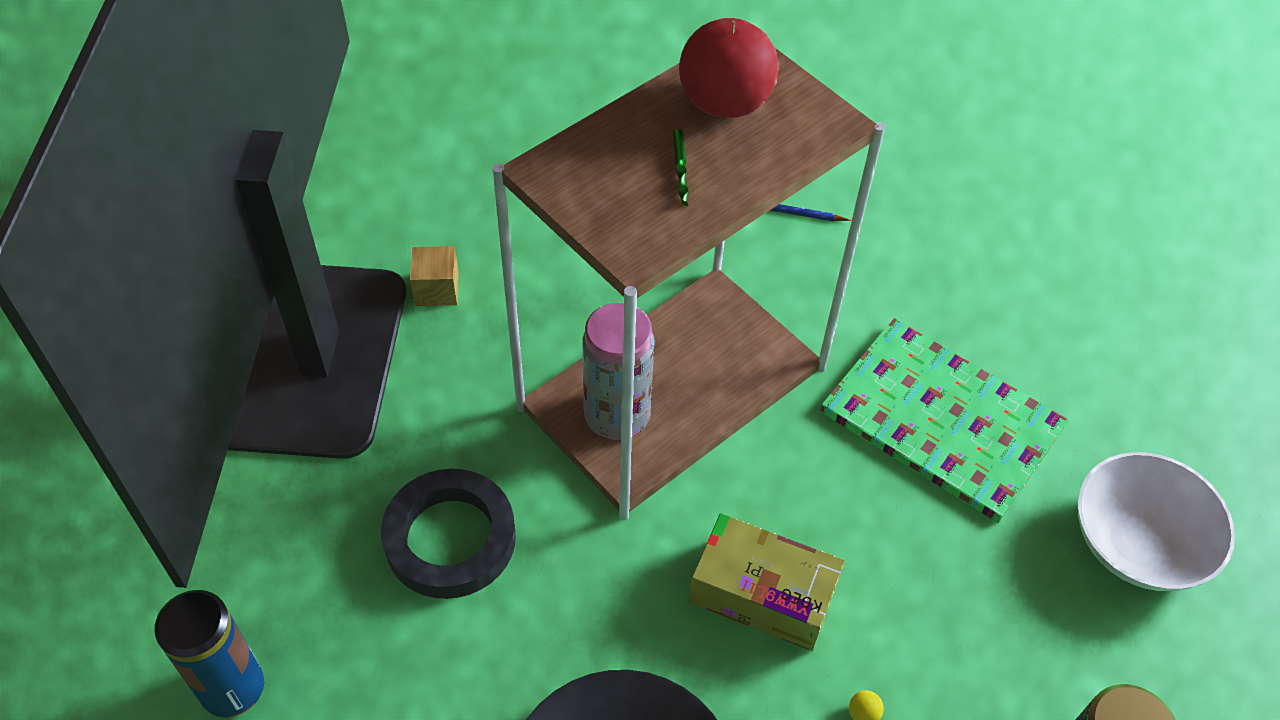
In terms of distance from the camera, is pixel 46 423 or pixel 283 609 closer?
pixel 283 609

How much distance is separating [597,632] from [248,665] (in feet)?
0.93

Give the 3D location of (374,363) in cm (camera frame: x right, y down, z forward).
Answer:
(-25.5, 0.3, 123.6)

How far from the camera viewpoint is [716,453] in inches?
47.18

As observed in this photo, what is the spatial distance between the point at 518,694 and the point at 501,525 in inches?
5.78

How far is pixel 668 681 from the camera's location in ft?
3.43

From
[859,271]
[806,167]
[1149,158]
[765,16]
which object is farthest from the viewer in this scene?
[765,16]

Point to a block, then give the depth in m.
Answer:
[434, 276], 1.258 m

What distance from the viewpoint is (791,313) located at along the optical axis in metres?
1.29

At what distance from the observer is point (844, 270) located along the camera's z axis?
1127 mm

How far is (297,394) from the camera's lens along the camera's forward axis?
1213mm

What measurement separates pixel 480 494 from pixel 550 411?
0.11 metres

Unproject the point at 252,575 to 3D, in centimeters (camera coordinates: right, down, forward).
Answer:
(-33.6, 18.7, 111.6)

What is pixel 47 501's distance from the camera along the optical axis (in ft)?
3.78

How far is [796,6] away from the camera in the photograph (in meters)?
1.57

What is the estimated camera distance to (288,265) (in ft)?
3.57

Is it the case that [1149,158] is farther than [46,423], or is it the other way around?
[1149,158]

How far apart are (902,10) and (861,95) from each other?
163 millimetres

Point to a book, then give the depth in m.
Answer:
[945,418], 1.212 m
